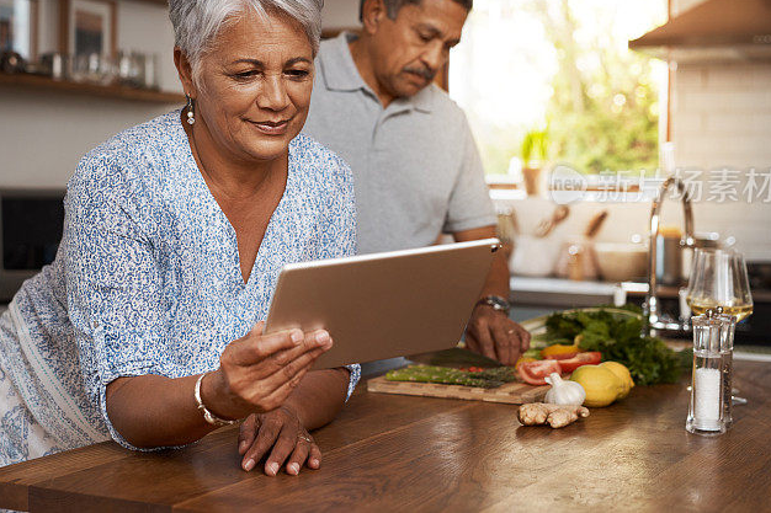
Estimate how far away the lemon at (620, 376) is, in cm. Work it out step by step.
Endpoints: (605, 361), (625, 397)
True size: about 7.3 cm
Size in the image = sqrt((625 - 605)^2 + (397 - 361)^2) = 41 px
Focal length: about 1130 px
Depth = focal length * true size / size in the image = 1130 * 7.3 / 41 = 201.2 cm
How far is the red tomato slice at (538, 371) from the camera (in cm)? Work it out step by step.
Endpoints: (517, 373), (561, 371)
True size: about 8.1 cm
Size in the image = sqrt((561 - 517)^2 + (373 - 371)^2) = 44 px
Depth = focal length * true size / size in the image = 1130 * 8.1 / 44 = 208.0 cm
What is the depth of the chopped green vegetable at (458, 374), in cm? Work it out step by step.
Endpoints: (386, 374), (516, 378)
True size: about 23.9 cm
Size in the image = sqrt((516 - 386)^2 + (378 - 374)^2) = 130 px
Depth = focal length * true size / size in the image = 1130 * 23.9 / 130 = 207.7 cm
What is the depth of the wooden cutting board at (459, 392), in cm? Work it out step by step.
Endpoints: (366, 387), (544, 395)
True size: about 31.5 cm
Size in the image = sqrt((544 - 366)^2 + (395 - 387)^2) = 178 px
Depth = focal length * true size / size in the image = 1130 * 31.5 / 178 = 200.0 cm
